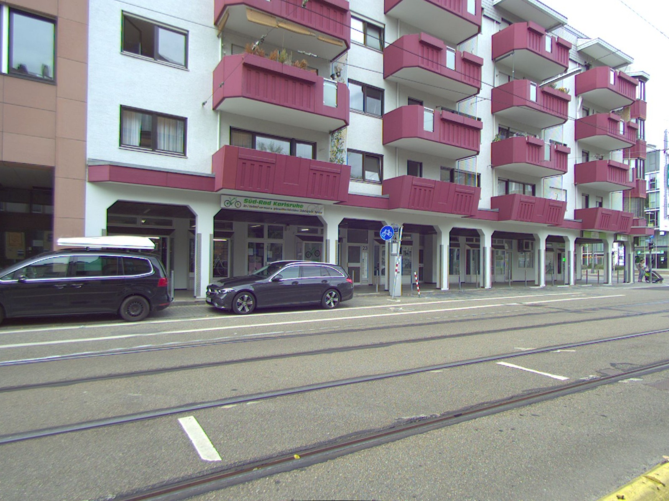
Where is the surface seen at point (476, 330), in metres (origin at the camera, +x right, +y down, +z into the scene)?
(2.94, 1.59, 8.50)

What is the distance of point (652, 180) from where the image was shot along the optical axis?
2820 inches

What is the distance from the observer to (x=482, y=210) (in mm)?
20779

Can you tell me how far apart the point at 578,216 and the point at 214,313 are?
78.3 feet

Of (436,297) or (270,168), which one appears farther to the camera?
(436,297)

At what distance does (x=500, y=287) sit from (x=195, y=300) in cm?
1459

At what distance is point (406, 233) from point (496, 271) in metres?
7.97

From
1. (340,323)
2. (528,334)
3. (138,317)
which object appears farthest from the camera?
(138,317)

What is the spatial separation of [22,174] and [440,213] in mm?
16344

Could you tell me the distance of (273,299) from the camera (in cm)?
1207

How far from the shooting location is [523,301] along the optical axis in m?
14.5

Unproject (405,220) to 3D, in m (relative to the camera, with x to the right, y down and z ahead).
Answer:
(3.29, -1.33, 18.90)

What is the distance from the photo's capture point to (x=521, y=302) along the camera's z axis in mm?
13981

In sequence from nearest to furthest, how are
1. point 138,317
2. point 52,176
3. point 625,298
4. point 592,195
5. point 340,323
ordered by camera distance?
1. point 340,323
2. point 138,317
3. point 52,176
4. point 625,298
5. point 592,195

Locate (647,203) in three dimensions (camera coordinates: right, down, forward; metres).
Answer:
(54.94, -7.92, 71.65)

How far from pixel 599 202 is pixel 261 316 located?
2725 cm

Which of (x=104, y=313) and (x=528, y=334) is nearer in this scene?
(x=528, y=334)

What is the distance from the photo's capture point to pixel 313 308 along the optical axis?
12.5 metres

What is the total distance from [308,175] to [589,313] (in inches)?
372

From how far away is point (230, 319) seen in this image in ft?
32.4

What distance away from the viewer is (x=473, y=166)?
19.3 meters

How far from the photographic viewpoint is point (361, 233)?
74.1ft

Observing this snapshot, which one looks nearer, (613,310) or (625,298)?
(613,310)
